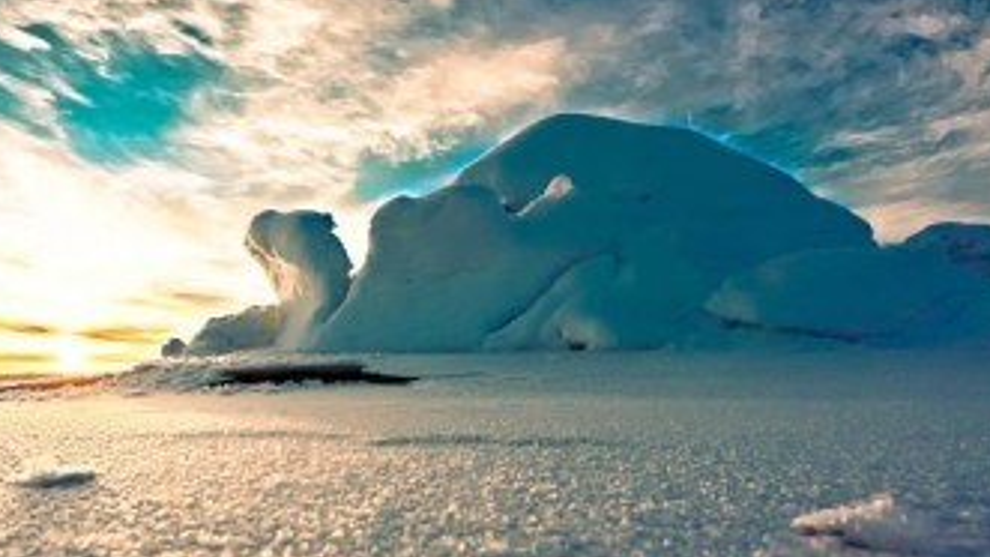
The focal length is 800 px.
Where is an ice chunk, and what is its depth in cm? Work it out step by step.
Position in the image: (539, 247)
Edges: (192, 342), (856, 217)
Span in pixels = √((856 − 192)² + (342 − 217)²) = 676 px
Real span ≈ 270.0 cm
Distance from the camera = focal length × real span / span in pixels = 800 × 270.0 / 676 = 319.5 cm
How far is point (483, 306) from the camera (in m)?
3.162
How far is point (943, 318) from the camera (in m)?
2.334
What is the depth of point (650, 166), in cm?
332.2
